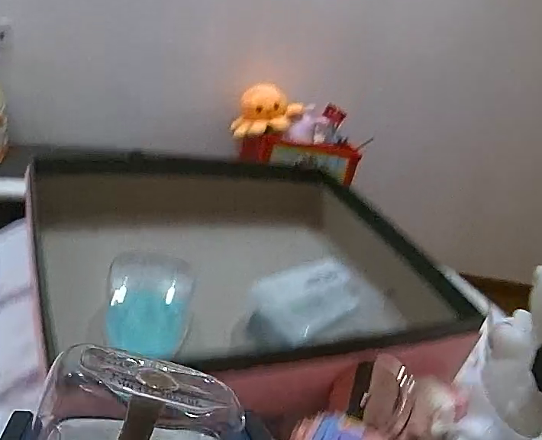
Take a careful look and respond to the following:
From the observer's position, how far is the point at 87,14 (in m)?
1.212

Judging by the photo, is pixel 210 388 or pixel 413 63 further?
pixel 413 63

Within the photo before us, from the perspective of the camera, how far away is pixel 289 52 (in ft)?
4.755

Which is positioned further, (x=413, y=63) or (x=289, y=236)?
(x=413, y=63)

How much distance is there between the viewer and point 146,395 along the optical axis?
0.092 meters

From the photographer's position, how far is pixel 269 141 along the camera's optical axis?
1.331m

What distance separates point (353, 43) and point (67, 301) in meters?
1.438

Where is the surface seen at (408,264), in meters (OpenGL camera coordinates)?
(0.113, -0.031, -0.371)

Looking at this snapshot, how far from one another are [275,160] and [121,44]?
0.563 metres

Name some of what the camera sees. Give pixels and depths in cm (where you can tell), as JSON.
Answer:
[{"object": "pink box", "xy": [409, 357]}, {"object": "pale wrapped packet", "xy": [306, 300], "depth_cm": 29.4}]

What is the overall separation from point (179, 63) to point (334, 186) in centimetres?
105.8

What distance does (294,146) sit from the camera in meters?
1.353

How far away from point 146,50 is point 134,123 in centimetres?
23.5

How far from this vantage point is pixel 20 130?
1.295 metres

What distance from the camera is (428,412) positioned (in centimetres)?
25.7

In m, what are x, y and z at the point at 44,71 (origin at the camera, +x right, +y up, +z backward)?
(-0.637, 0.470, -1.244)

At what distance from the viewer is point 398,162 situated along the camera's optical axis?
1.749 meters

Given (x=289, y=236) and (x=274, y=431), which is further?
(x=289, y=236)
